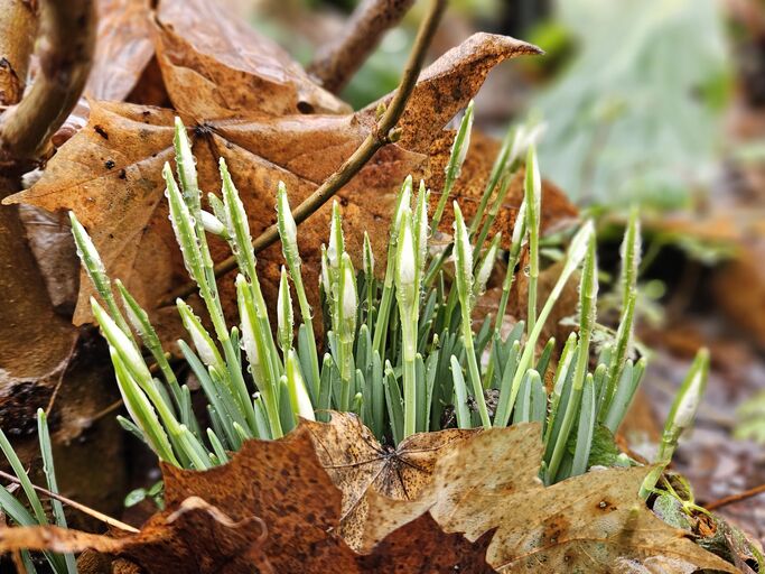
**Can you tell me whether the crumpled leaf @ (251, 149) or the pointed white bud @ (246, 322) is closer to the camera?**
The pointed white bud

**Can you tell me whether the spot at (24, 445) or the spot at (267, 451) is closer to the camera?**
The spot at (267, 451)

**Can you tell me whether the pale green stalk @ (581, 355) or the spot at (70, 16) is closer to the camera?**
The spot at (70, 16)

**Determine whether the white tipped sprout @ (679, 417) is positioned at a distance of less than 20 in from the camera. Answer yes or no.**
Yes

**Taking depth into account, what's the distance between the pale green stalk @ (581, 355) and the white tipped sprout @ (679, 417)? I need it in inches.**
1.3 in

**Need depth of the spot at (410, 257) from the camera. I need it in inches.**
12.3 in

